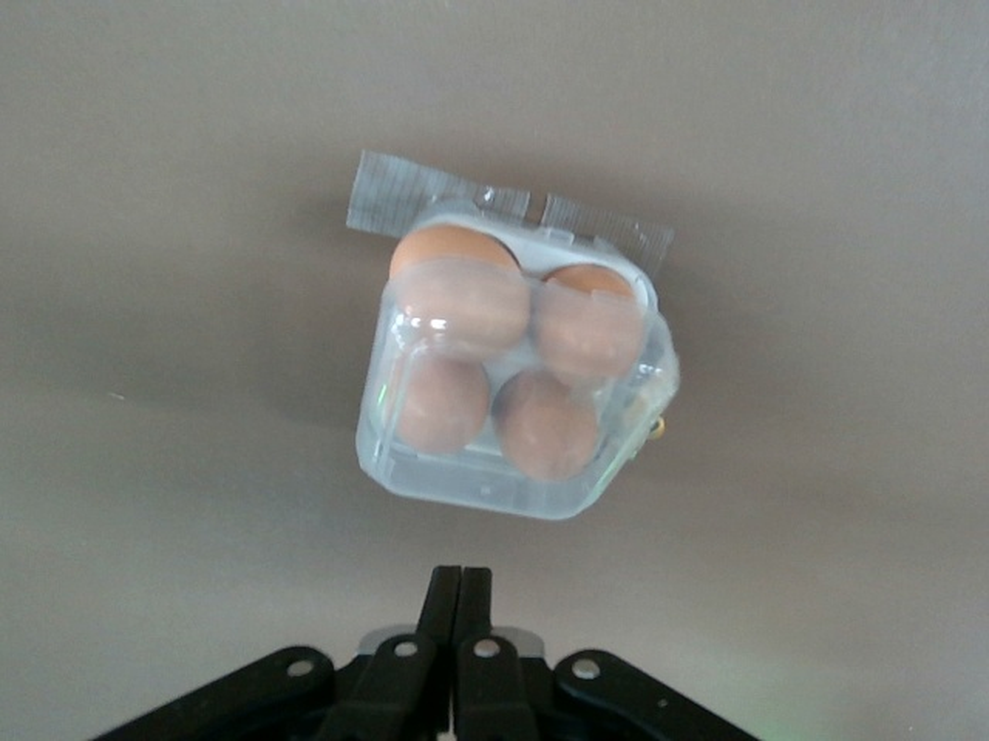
The photo places the orange-brown egg at column 547, row 428 at a depth of 238 millimetres.
To fit around the orange-brown egg at column 547, row 428, the fingers should spread 46 millimetres.
